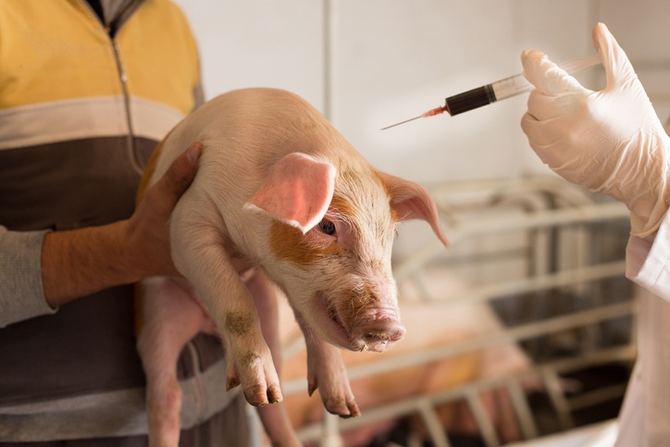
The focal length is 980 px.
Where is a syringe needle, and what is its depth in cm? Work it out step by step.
Pixel: (422, 115)
Opposite edges: (380, 129), (444, 108)
Size in pixels = √((444 - 380)² + (129 - 108)²) = 67 px
Physical size ≈ 4.9 cm
Depth = focal length × physical size / size in pixels = 980 × 4.9 / 67 = 71.7 cm
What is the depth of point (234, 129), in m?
0.683
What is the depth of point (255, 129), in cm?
68.0
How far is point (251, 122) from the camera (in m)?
0.684
